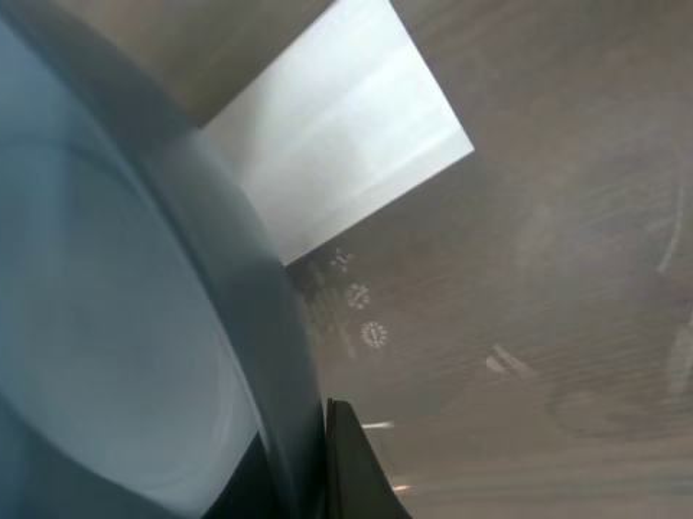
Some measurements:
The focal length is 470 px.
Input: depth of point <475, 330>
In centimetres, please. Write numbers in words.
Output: Sixteen centimetres
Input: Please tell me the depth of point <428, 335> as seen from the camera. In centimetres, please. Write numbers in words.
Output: Seventeen centimetres
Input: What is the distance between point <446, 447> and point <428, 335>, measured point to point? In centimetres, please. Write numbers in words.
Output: Four centimetres
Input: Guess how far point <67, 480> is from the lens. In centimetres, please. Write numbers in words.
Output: Fifteen centimetres
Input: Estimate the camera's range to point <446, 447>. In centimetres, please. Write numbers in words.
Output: Seventeen centimetres
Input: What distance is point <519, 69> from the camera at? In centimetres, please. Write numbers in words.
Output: Fifteen centimetres
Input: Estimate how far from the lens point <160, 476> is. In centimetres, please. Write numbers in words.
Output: Fourteen centimetres
